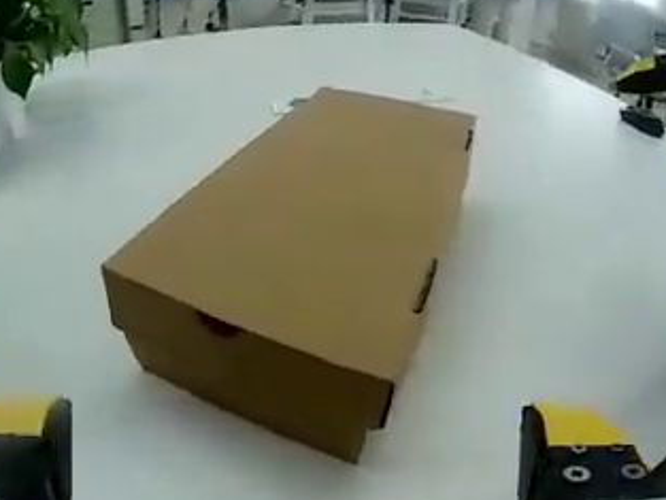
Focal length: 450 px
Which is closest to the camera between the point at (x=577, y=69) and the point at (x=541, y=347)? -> point at (x=541, y=347)
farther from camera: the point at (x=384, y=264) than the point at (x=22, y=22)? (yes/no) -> No.
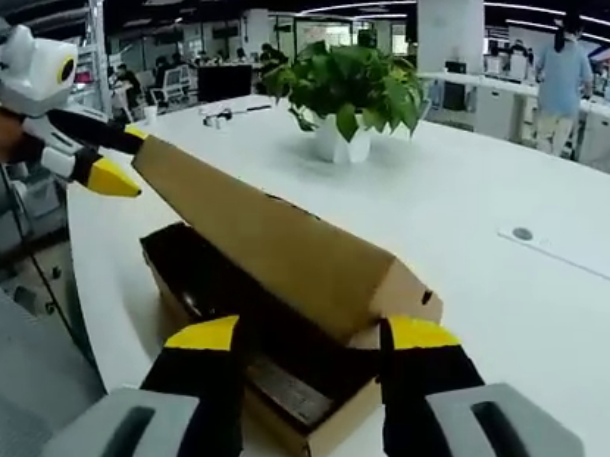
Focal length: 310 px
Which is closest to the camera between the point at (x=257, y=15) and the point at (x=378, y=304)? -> point at (x=378, y=304)
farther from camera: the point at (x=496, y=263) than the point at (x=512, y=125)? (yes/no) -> No.
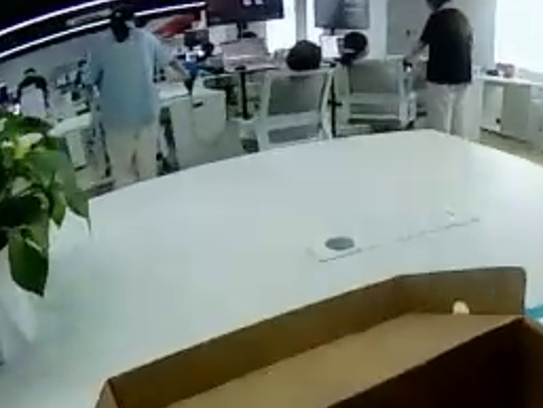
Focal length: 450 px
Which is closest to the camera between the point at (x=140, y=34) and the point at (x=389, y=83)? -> point at (x=140, y=34)
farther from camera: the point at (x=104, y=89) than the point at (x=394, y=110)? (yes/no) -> No.
